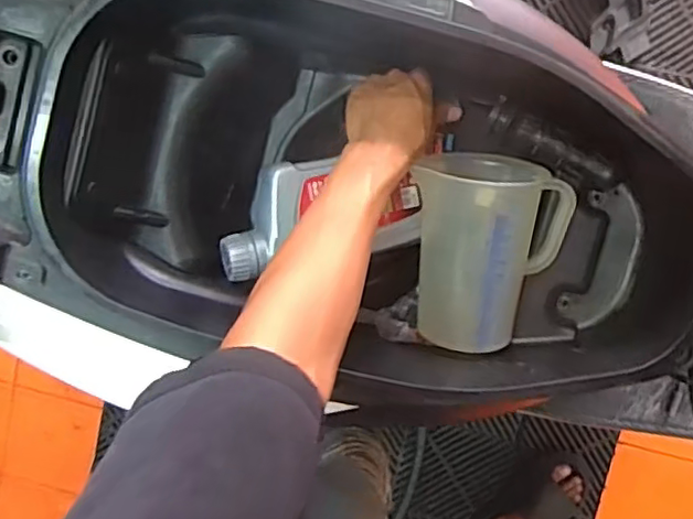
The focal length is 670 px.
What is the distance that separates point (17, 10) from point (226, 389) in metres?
0.341

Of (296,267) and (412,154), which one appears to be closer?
(296,267)

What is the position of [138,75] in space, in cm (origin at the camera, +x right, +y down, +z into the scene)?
(-16.9, -15.0, 54.7)

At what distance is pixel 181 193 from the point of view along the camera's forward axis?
2.007 feet

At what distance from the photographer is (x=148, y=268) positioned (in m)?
0.598

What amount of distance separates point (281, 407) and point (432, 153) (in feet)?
1.309

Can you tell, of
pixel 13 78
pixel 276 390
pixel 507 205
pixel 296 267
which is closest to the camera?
pixel 276 390

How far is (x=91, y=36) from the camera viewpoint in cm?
49.2

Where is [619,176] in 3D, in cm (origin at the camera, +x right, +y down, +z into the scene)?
(28.4, -8.7, 69.3)

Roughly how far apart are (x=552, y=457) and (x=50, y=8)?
1.125m

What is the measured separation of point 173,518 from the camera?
11.29 inches

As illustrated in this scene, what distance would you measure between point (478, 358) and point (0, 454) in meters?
1.207

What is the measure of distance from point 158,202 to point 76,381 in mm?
176

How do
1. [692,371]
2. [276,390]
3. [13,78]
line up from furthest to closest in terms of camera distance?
[692,371]
[13,78]
[276,390]

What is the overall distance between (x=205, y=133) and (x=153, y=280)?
14.0cm

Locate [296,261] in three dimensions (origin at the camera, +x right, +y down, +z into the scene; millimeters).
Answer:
(-34, 1, 464)

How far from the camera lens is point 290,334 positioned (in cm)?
41.8

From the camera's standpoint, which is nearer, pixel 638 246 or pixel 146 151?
pixel 146 151

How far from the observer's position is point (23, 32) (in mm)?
501

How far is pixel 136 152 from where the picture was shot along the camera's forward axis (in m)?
0.570

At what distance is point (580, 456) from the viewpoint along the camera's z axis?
1.251 meters

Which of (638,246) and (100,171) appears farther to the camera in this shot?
(638,246)

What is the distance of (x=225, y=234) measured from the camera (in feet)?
2.083
